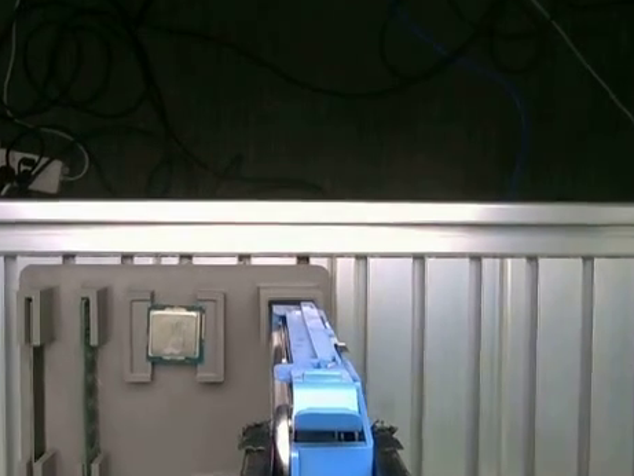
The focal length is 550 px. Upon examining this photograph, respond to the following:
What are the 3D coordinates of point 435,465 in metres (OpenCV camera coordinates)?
(0.081, 0.157, 0.378)

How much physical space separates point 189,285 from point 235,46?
92.0cm

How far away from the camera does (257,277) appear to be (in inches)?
14.15

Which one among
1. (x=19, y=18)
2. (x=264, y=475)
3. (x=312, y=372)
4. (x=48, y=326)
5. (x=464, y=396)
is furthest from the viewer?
(x=19, y=18)

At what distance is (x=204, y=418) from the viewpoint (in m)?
0.355

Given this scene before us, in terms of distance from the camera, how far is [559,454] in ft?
1.268

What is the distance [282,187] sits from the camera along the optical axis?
1.175 meters

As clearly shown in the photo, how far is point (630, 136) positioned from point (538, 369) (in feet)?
3.501

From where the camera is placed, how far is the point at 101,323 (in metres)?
0.332

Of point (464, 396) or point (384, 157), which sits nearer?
point (464, 396)

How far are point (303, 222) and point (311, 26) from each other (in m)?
0.911

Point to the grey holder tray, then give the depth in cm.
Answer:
(169,447), 35.4 cm

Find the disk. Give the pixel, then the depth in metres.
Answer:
(312, 365), 0.174 metres

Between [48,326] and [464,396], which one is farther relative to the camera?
[464,396]

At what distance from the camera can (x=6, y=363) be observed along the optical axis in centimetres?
34.9

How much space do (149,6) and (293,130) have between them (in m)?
0.404

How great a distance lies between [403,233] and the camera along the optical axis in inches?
14.78

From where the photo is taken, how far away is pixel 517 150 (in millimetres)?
1225

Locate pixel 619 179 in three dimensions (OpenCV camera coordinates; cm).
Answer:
(67.0, -12.9, 125.0)
